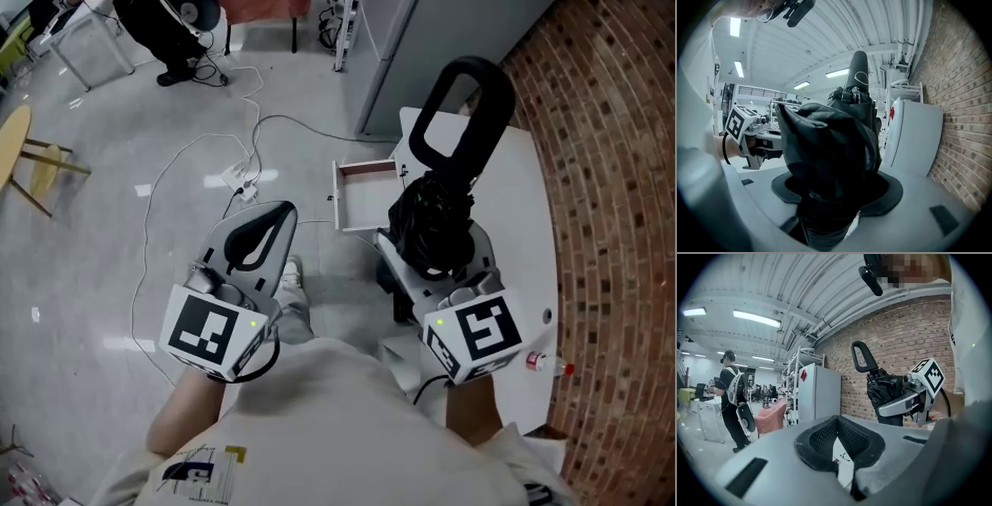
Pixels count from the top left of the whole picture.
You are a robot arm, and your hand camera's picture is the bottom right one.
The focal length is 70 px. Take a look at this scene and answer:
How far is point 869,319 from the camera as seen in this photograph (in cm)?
102.3

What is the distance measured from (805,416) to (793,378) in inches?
33.12

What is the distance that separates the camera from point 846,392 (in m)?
1.273

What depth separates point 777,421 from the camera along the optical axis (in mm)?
1110

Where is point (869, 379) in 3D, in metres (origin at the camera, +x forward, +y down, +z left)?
(0.209, -0.001, -0.103)

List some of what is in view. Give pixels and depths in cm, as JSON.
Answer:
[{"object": "umbrella", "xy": [886, 392], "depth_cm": 16.3}]

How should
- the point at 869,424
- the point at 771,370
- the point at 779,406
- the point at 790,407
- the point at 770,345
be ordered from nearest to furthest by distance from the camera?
the point at 869,424 < the point at 779,406 < the point at 790,407 < the point at 770,345 < the point at 771,370

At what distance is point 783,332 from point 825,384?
5.720 feet

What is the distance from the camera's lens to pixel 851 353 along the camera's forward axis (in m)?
1.260

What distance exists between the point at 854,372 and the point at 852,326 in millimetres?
944

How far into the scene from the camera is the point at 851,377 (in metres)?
1.229

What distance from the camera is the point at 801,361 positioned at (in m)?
1.751

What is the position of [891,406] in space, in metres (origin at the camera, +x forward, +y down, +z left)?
(0.143, 0.063, -0.131)

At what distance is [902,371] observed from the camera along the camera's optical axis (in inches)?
27.51

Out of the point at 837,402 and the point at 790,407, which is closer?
the point at 837,402

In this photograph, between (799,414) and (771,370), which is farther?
(771,370)

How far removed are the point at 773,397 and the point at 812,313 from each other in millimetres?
5434

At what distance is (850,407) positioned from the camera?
1.177 m
